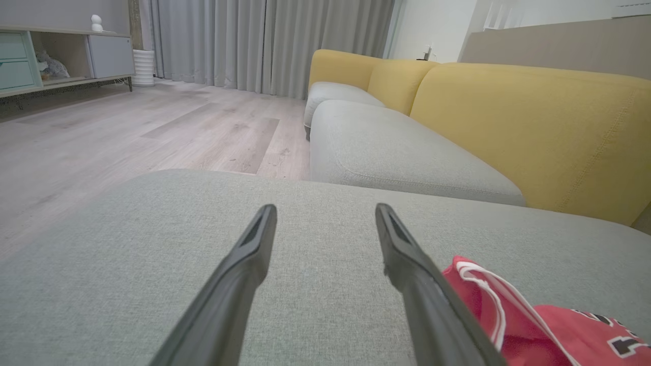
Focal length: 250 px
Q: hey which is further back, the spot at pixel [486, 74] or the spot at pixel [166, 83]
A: the spot at pixel [166, 83]
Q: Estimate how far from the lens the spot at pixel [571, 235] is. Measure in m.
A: roughly 0.383 meters
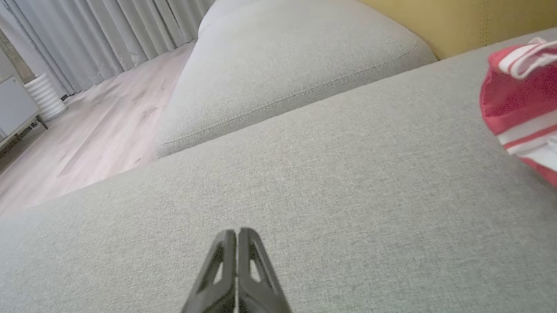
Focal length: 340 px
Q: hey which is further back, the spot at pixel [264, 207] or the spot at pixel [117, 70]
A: the spot at pixel [117, 70]
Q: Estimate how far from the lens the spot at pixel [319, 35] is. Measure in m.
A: roughly 0.773 meters
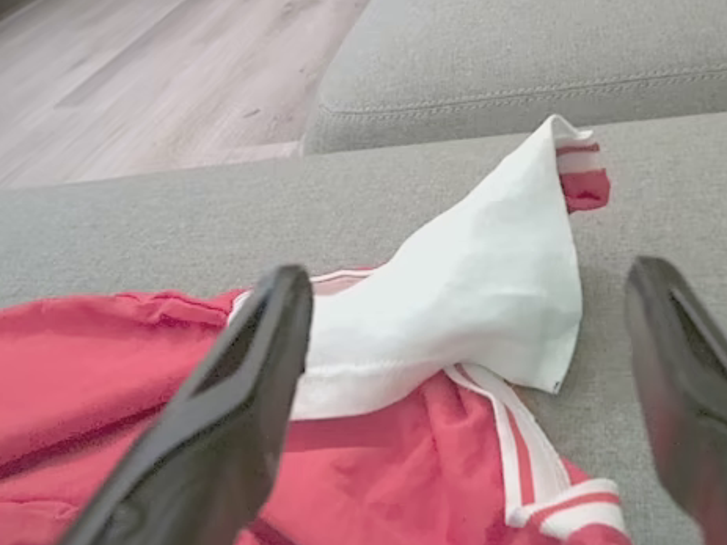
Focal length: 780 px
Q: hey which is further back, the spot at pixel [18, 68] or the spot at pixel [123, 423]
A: the spot at pixel [18, 68]
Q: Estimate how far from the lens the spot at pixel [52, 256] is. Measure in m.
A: roughly 0.460 meters
